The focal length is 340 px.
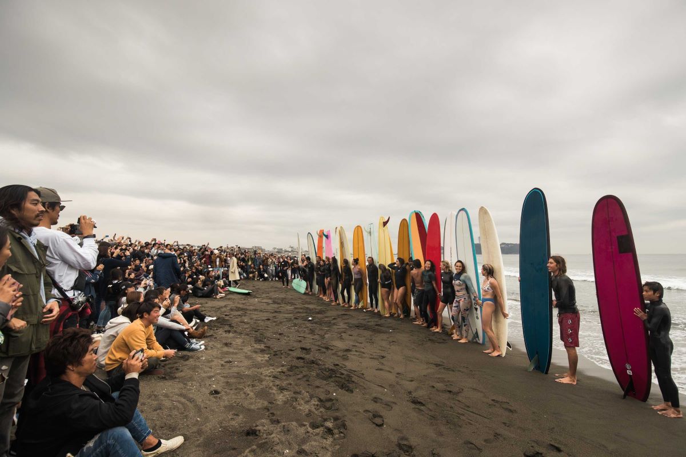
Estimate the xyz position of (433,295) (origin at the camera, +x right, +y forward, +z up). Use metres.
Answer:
(1.99, 7.59, -1.49)

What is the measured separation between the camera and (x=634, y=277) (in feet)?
12.9

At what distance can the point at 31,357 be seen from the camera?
2.45 m

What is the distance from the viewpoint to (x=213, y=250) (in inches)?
675

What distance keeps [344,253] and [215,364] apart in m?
8.02

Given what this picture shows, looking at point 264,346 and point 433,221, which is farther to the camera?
point 433,221

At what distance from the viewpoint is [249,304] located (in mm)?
10391

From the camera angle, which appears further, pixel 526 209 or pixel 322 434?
pixel 526 209

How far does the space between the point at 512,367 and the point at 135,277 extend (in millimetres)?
7810

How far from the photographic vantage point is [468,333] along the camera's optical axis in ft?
21.6

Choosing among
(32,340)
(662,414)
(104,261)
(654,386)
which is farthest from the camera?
(104,261)

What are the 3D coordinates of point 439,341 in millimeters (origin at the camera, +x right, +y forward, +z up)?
(1829, 6477, -2142)

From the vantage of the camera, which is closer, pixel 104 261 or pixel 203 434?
pixel 203 434

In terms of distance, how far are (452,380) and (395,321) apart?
4086 millimetres

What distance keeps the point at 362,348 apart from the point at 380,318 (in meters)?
3.20

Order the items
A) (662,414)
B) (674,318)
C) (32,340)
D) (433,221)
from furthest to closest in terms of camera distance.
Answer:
(674,318), (433,221), (662,414), (32,340)

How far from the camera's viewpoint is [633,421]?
3447mm

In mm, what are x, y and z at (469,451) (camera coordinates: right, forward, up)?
(1024, 2773, -1800)

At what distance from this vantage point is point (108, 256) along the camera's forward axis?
21.5ft

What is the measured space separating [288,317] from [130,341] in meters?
5.18

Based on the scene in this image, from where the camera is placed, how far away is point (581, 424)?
3334 millimetres

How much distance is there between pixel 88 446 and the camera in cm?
191

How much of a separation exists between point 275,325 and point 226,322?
106cm
